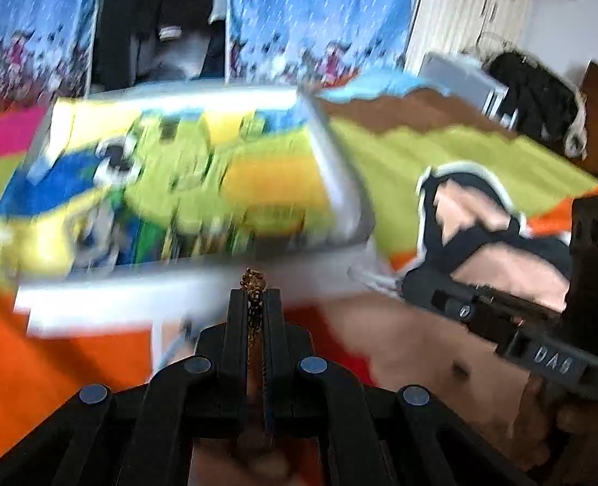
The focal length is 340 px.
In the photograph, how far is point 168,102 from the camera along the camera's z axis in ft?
1.24

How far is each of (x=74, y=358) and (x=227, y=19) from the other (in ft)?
3.19

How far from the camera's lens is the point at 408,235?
0.40 metres

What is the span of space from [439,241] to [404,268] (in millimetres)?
68

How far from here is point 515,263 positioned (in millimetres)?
431

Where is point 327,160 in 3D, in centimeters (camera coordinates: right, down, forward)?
(3.4, -9.4, 37.8)

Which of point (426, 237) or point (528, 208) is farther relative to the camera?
point (528, 208)

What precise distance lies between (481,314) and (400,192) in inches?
11.21

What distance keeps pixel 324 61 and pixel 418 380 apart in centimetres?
101.0

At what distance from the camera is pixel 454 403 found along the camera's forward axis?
0.27 metres

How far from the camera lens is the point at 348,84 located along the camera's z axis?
0.71 m

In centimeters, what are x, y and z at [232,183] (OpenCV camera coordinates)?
(-6.9, -6.2, 33.9)

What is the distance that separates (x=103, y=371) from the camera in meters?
0.23

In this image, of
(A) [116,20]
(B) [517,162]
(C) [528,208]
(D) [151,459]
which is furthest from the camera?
(A) [116,20]

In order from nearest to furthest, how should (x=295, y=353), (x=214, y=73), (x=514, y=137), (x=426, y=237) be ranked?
(x=295, y=353) < (x=426, y=237) < (x=514, y=137) < (x=214, y=73)

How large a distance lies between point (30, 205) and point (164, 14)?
868 mm

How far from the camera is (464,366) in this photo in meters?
0.31

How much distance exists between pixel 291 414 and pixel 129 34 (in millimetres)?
1096

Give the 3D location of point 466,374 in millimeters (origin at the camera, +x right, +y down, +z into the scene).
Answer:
(177, 137, 297)

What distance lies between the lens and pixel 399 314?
0.34 meters

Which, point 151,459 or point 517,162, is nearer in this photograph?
point 151,459

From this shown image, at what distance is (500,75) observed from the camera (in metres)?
0.91

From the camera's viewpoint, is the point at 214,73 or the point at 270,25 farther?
the point at 214,73
